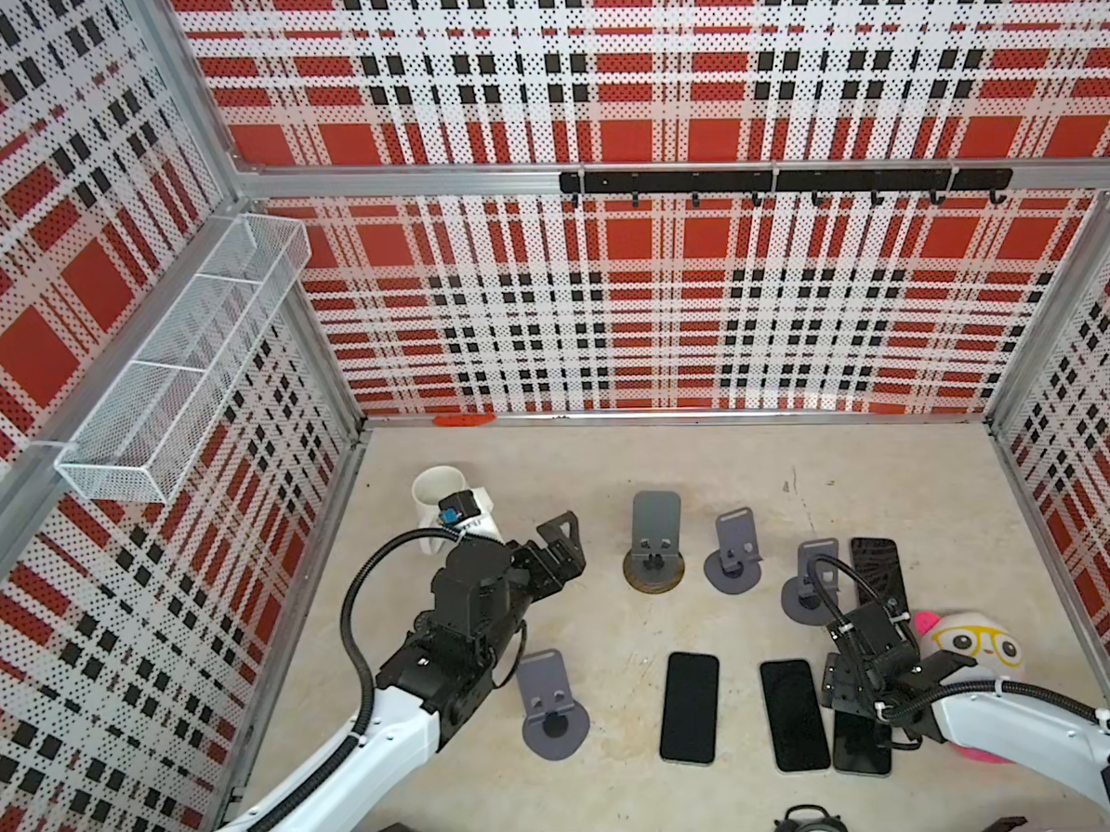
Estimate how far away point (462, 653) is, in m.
0.62
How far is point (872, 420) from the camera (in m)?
1.27
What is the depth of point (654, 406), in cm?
129.0
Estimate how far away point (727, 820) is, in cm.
81.0
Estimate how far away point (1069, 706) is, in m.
0.54
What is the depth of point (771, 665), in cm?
92.3
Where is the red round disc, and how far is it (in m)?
(455, 421), 1.273 m
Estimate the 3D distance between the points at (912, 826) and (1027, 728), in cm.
35.1
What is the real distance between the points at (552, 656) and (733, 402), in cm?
63.8
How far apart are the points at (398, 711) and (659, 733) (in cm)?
41.1
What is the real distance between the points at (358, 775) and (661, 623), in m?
0.53
